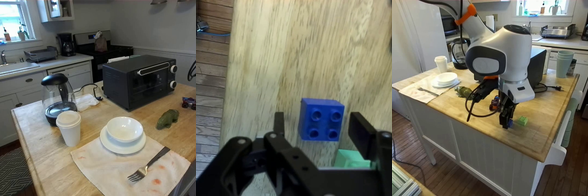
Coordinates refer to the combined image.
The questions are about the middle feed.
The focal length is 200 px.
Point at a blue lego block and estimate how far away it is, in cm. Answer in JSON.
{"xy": [321, 119], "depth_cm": 16.2}
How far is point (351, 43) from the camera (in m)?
0.168
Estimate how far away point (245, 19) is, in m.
0.156
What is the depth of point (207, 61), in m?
1.048
